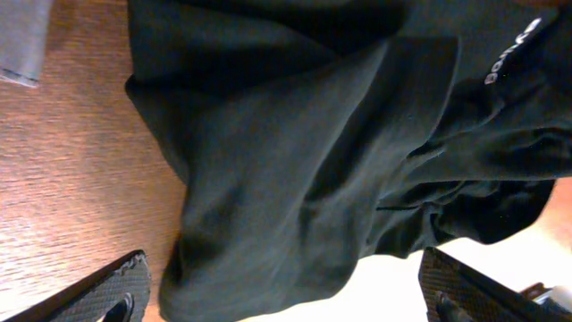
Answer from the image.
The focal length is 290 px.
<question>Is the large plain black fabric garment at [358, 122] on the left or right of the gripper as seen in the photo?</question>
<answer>right</answer>
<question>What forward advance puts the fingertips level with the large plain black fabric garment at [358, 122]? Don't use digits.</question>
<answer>eleven centimetres</answer>
